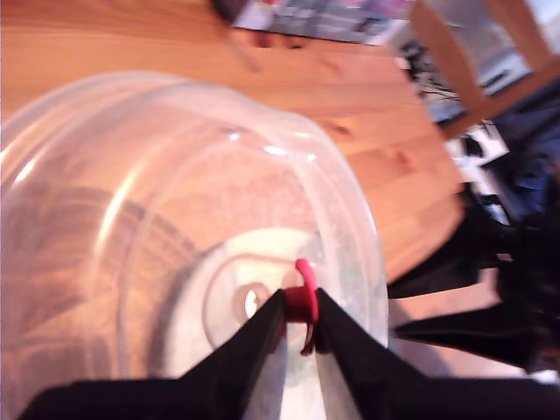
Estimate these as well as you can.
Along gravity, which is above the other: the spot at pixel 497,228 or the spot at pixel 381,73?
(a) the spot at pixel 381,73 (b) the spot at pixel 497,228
(b) the spot at pixel 497,228
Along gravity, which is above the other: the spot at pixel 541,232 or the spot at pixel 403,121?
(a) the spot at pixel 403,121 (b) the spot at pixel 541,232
(b) the spot at pixel 541,232
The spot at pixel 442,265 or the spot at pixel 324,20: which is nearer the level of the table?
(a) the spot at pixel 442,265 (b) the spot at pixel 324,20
(b) the spot at pixel 324,20
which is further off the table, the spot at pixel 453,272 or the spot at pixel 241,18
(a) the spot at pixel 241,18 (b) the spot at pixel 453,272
(b) the spot at pixel 453,272
